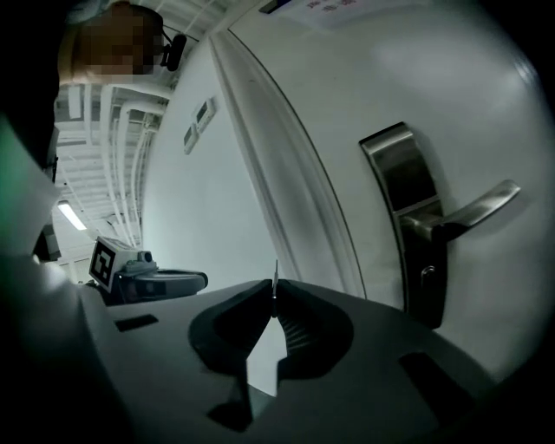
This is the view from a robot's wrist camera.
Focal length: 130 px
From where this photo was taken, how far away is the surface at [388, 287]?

The surface at [388, 287] has a depth from the camera of 6.5 inches.

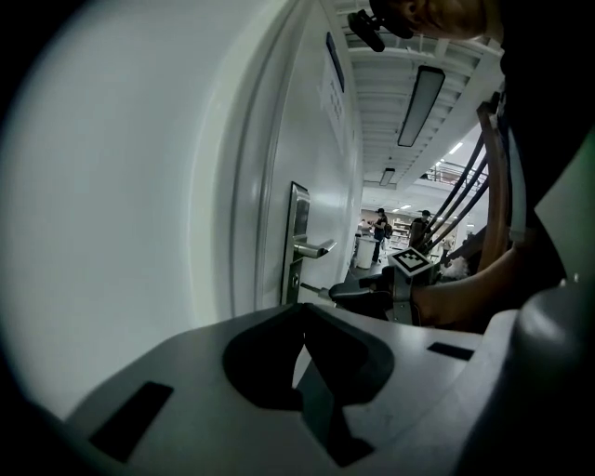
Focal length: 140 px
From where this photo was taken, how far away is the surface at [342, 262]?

The surface at [342, 262] has a depth from the camera of 46.9 inches.

